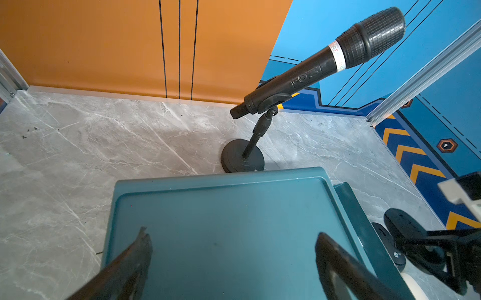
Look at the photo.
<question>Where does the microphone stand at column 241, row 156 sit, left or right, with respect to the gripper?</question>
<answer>right</answer>
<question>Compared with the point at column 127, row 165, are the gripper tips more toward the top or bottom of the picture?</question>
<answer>bottom</answer>
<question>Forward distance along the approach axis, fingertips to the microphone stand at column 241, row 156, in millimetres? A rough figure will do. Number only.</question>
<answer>305</answer>
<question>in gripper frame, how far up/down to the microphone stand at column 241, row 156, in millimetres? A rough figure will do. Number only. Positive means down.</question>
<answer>123</answer>
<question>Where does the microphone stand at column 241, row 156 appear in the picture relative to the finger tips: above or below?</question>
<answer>above</answer>
